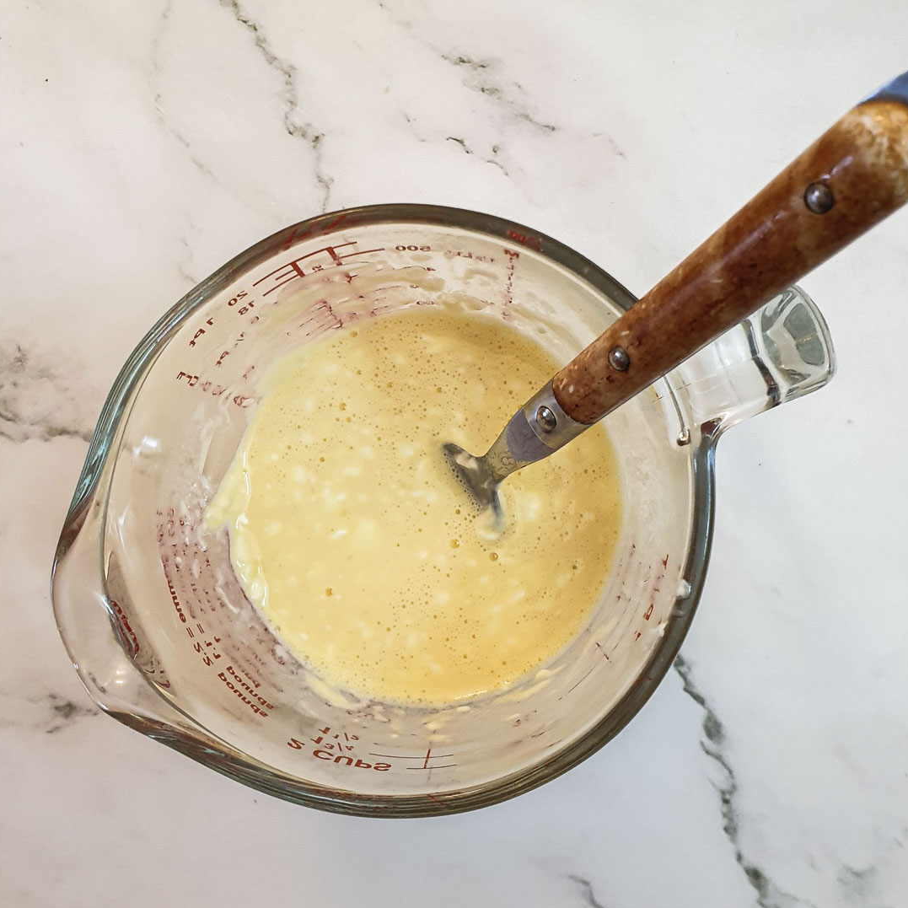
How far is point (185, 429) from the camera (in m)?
0.21
